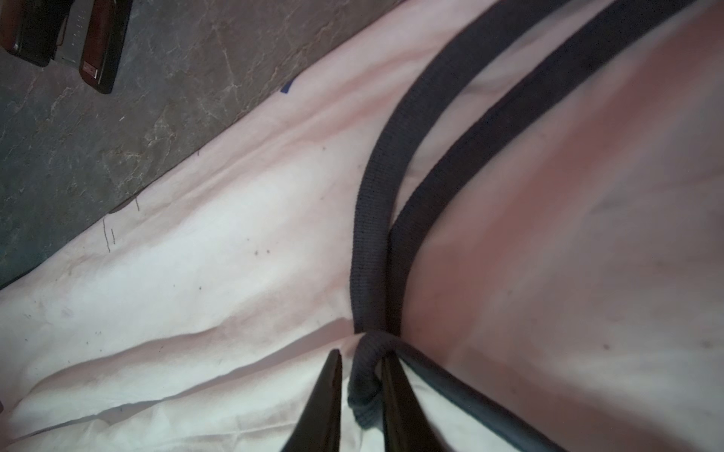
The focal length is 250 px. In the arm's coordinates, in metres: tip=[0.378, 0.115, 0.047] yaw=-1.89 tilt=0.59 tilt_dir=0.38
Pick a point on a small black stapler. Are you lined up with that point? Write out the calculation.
Small black stapler: pixel (66, 34)
Where the gripper would land: (354, 364)
Gap right in the image: about -0.201 m
Gap up in the image: about 0.162 m
Image right, in the arm's axes = (cos(yaw), sin(yaw)) = (cos(-1.89), sin(-1.89)) = (-0.314, -0.949)
Image up, in the arm's axes = (-sin(yaw), cos(yaw)) = (0.949, -0.314)
Move = gap right * image right + gap up * image up = -0.201 * (-0.314, -0.949) + 0.162 * (0.949, -0.314) = (0.217, 0.140) m
Goal = tip + move = (0.378, 0.115) + (0.217, 0.140) = (0.595, 0.255) m
Distance to move = sqrt(0.217^2 + 0.140^2) = 0.258 m
Lined up (within 0.02 m)? 0.258 >= 0.02, so no
